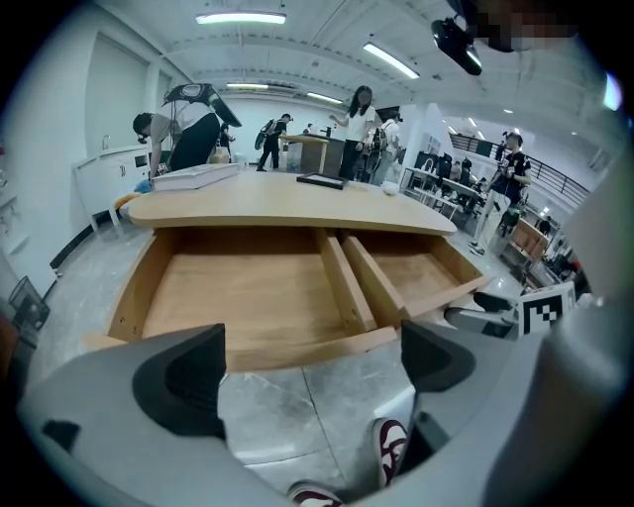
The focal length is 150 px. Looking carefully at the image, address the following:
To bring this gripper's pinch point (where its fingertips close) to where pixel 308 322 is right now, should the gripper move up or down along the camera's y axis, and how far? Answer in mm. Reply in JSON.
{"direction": "down", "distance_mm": 50}

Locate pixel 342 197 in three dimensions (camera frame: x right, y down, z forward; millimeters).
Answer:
(65, -144, 367)

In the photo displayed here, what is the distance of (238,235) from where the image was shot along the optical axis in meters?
0.335

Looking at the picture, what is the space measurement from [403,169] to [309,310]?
14.439 feet

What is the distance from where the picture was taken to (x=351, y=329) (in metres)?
0.193

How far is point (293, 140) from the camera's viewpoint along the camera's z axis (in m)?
1.048

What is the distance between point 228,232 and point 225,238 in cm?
2.7

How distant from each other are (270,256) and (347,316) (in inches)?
7.34

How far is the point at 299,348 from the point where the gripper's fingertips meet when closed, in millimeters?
40

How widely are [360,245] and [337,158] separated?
5.366ft

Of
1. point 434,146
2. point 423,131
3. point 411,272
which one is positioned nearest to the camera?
point 411,272

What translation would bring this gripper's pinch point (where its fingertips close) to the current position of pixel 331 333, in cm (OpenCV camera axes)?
(1.4, 6.5, 9.7)

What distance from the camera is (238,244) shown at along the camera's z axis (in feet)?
1.022

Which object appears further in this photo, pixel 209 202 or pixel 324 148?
pixel 324 148

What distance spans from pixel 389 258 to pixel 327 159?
153.4 centimetres

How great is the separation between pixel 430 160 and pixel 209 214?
434.2 cm

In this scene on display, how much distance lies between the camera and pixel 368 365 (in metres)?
0.435

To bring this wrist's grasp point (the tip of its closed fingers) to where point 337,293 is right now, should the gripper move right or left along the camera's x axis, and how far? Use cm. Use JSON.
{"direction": "right", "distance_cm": 2.6}

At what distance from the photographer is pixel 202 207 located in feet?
0.701

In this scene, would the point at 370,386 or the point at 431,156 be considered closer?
the point at 370,386

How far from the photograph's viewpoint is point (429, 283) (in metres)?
0.312

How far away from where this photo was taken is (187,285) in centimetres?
21.2

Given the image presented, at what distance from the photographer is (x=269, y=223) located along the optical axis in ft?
0.719

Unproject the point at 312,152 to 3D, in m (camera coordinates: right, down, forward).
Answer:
(-0.041, -1.028, 1.360)

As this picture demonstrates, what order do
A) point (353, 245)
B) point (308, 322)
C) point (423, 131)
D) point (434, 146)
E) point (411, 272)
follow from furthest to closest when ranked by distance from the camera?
point (434, 146) → point (423, 131) → point (411, 272) → point (353, 245) → point (308, 322)

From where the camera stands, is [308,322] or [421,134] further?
[421,134]

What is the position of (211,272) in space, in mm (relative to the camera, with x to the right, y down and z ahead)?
(-194, 35, 243)
